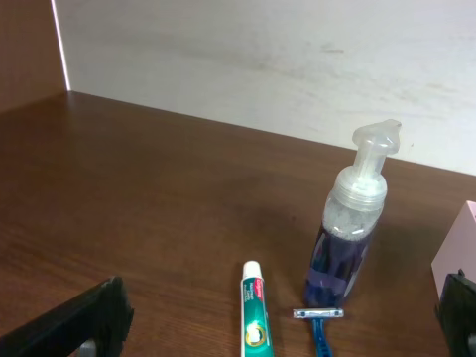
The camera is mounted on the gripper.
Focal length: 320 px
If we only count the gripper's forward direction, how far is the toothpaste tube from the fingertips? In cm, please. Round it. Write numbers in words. Ten centimetres
